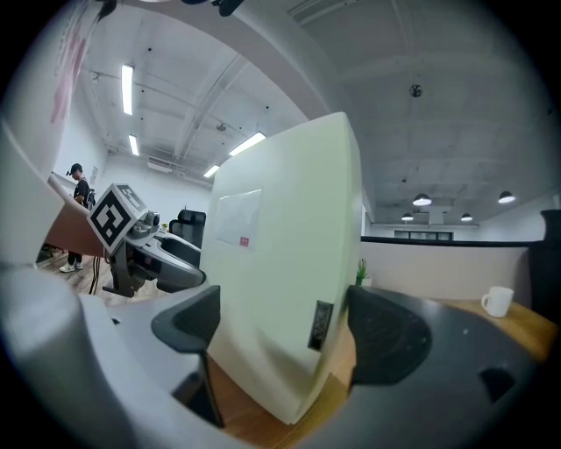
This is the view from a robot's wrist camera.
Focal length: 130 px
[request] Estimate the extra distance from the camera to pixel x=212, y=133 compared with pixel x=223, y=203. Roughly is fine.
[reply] Approximately 299 cm.
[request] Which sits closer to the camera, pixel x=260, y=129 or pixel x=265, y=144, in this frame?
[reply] Pixel x=265, y=144.
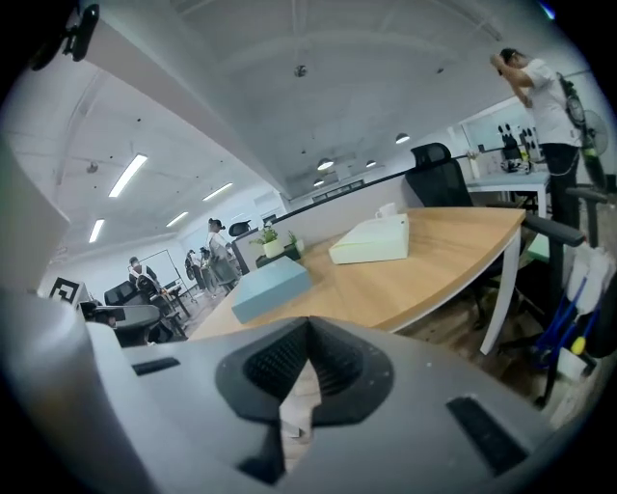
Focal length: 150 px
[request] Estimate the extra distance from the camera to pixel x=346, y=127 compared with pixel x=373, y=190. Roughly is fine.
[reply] Approximately 286 cm.
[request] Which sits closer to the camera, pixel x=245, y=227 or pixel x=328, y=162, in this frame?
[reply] Pixel x=245, y=227.
